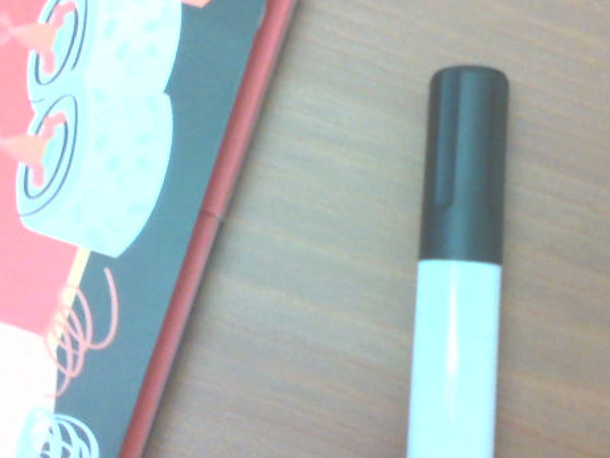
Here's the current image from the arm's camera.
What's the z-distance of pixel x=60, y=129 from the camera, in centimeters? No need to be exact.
14 cm
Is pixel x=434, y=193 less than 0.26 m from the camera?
yes
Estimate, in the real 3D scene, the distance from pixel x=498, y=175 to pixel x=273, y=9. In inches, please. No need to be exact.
2 in
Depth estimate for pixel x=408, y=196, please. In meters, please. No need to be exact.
0.15 m
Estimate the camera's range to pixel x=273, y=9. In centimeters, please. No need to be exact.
14 cm
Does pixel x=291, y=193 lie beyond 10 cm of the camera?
yes
